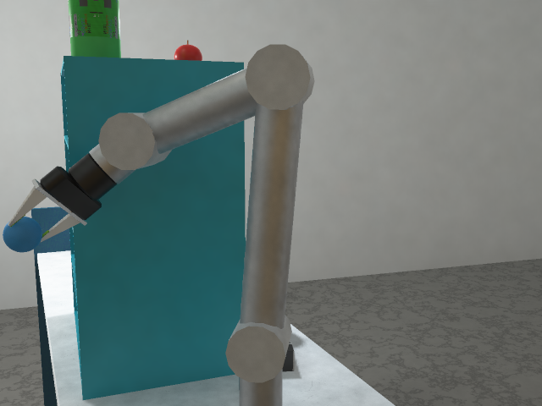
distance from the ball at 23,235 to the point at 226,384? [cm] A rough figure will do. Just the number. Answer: 48
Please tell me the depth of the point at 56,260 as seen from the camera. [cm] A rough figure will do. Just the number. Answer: 211
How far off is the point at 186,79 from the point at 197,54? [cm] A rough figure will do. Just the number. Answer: 27
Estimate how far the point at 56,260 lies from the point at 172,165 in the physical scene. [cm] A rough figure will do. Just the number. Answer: 121
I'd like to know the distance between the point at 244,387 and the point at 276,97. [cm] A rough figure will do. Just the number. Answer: 44
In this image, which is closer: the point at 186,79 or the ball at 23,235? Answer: ball at 23,235
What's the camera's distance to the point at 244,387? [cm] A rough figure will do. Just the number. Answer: 90
